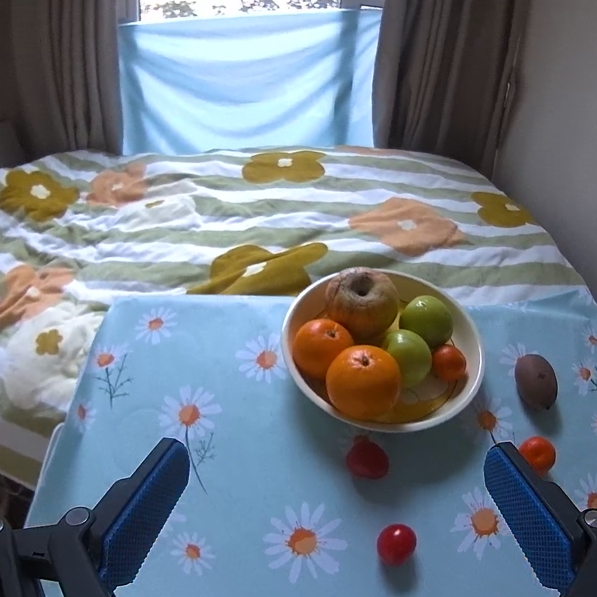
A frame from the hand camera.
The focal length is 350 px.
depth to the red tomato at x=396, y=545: 0.221 m
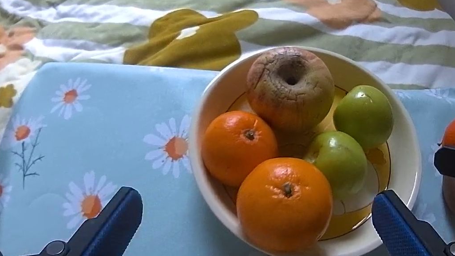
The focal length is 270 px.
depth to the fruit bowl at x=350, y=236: 0.190 m
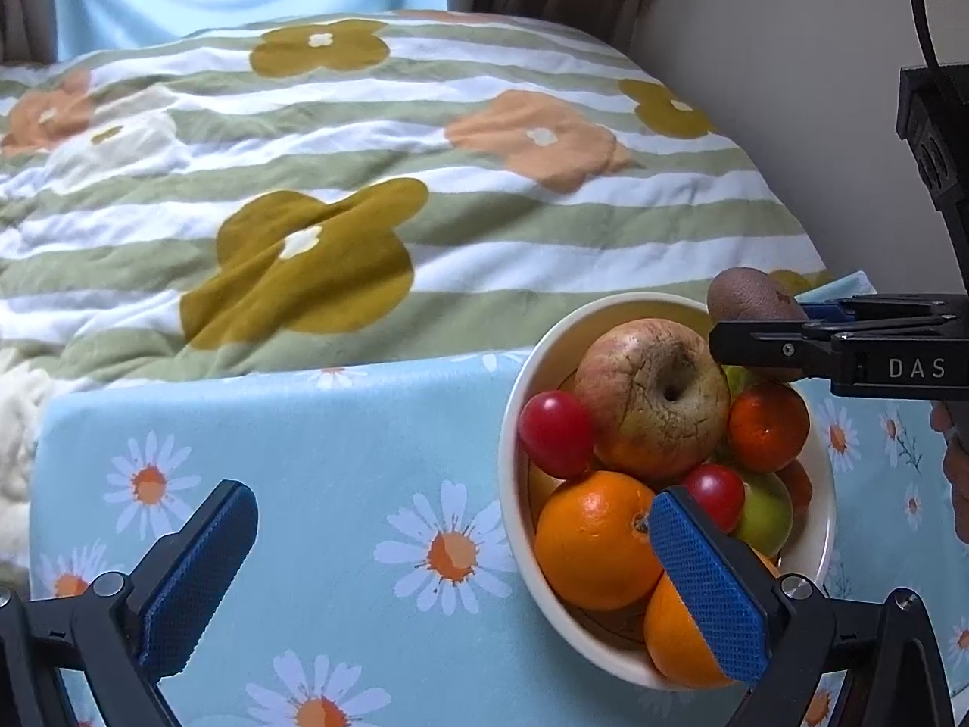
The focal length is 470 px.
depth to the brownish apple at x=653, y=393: 0.169 m
